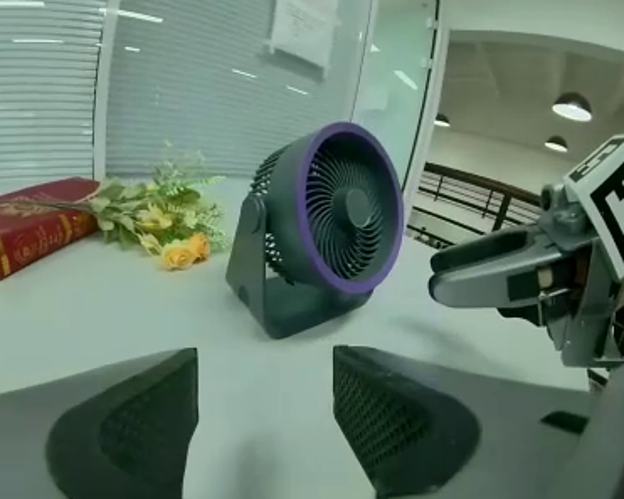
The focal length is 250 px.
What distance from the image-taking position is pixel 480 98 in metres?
2.761

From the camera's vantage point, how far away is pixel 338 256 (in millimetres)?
226

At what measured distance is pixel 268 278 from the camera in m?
0.317

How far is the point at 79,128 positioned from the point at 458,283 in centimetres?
86.6

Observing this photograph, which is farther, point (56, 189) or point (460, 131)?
point (460, 131)

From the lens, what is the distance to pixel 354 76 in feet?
3.730

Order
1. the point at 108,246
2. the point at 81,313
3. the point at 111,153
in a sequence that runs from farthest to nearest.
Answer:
the point at 111,153 > the point at 108,246 > the point at 81,313

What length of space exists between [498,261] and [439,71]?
7.676ft

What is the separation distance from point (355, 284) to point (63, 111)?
0.814 meters

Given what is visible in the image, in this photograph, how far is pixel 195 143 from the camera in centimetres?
75.0

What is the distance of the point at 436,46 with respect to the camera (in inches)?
64.35

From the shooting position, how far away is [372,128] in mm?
1508

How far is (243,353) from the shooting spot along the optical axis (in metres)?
0.202

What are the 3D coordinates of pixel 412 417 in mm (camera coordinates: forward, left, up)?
(58, -27, -43)

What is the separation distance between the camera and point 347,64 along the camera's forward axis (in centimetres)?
107.4

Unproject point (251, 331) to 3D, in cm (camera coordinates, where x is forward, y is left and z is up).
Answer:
(22.9, 5.5, -7.8)

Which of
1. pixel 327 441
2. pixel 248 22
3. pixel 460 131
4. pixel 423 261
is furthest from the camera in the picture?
pixel 460 131

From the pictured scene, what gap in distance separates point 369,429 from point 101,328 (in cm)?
22.2

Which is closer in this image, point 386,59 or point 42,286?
point 42,286

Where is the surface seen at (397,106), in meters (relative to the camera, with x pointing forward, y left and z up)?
(1.630, -0.631, 0.992)

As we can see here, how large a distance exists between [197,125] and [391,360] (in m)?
0.880

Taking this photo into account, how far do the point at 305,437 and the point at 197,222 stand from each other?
27.9 centimetres

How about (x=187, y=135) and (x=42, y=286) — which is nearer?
(x=42, y=286)
